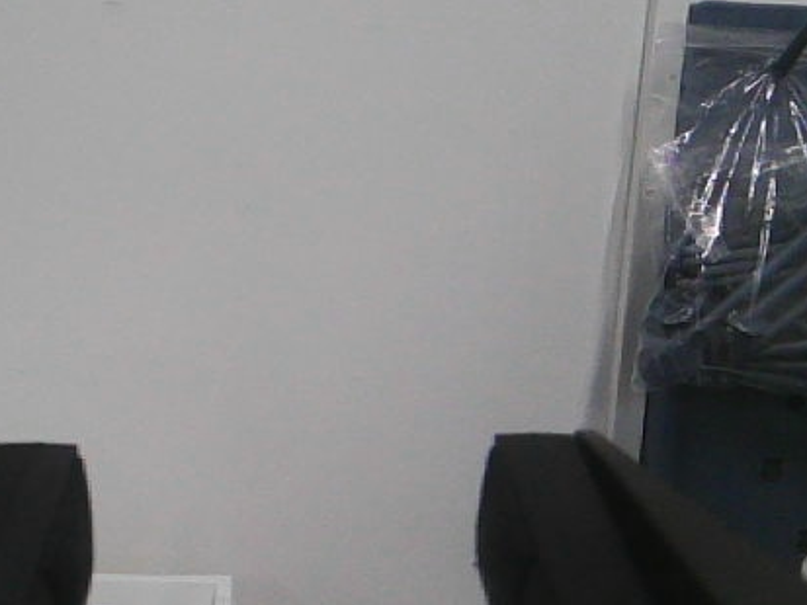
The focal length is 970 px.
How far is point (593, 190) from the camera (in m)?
0.752
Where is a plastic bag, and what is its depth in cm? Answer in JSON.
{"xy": [782, 168], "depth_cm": 69.0}
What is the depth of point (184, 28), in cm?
72.8
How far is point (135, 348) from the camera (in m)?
0.758
